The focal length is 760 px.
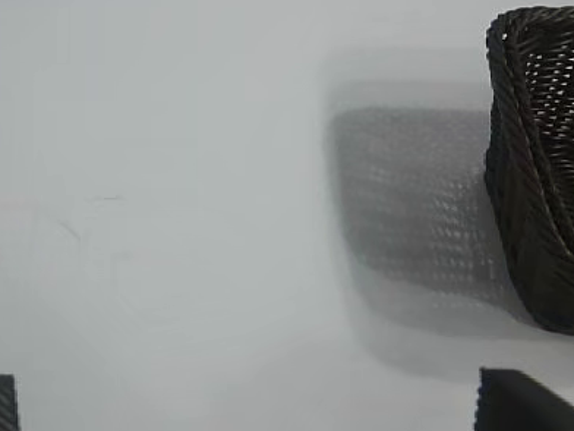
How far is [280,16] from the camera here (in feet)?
1.932

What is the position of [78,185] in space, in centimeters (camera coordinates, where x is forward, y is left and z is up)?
(45.7, 12.7, 1.8)

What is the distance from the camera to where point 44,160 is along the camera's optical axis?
46.6cm

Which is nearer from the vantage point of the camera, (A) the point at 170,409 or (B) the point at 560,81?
(A) the point at 170,409

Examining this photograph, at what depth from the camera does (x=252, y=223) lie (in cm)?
45.4

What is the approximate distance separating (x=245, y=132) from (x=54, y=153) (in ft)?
0.405

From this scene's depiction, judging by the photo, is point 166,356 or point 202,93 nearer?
point 166,356

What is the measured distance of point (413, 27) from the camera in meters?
0.599

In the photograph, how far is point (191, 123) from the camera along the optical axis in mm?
503

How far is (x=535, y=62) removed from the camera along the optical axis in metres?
0.470

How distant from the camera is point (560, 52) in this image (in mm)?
466

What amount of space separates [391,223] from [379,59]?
0.159m

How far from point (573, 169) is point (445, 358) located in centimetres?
17.5

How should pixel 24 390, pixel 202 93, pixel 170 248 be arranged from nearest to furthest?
pixel 24 390, pixel 170 248, pixel 202 93

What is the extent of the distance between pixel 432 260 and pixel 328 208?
0.070 meters

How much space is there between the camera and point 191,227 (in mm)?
446

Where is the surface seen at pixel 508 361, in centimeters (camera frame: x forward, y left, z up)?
(41.2, -11.9, -7.9)

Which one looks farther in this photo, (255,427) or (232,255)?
(232,255)

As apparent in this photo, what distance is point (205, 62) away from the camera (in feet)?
1.792

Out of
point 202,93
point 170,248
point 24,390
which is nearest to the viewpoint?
point 24,390

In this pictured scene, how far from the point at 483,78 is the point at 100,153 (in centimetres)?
28.5

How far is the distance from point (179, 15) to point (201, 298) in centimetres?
25.7

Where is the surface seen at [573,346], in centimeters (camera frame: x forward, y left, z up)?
(42.3, -15.7, -7.2)
